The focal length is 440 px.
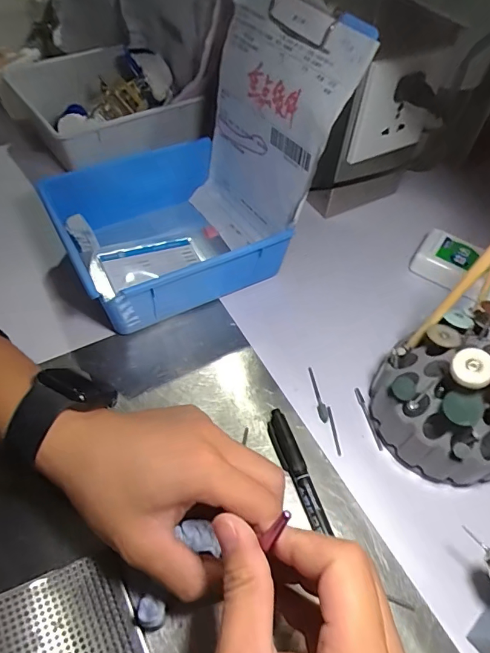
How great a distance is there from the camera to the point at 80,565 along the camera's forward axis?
25.2 cm

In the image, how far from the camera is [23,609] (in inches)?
9.12

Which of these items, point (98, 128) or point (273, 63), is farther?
point (98, 128)

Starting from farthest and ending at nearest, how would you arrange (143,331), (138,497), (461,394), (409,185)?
(409,185)
(143,331)
(461,394)
(138,497)

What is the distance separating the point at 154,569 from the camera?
220mm

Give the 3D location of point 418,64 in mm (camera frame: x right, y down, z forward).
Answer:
(138, -207, 345)

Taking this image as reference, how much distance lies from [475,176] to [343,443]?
0.39 metres

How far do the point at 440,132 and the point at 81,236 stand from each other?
0.38 metres

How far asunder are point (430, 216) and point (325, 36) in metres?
0.29

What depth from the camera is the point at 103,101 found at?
0.47 metres

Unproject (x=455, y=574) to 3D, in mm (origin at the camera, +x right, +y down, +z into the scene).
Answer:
(130, 153, 270)

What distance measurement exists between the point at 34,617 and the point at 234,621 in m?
0.13

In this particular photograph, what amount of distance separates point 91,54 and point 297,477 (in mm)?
499

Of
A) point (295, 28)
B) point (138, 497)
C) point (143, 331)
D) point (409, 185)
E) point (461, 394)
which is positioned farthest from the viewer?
point (409, 185)

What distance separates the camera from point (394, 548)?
279mm

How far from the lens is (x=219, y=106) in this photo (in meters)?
0.39

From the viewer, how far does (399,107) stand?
0.37 meters

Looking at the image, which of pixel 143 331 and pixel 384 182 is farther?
pixel 384 182

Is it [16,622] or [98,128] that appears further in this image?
[98,128]

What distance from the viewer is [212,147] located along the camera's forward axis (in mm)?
412

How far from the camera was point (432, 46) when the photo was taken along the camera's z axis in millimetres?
339

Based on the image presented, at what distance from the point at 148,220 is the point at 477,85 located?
35.5 cm

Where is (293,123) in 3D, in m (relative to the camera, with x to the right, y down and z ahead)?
(0.035, -0.146, 0.314)
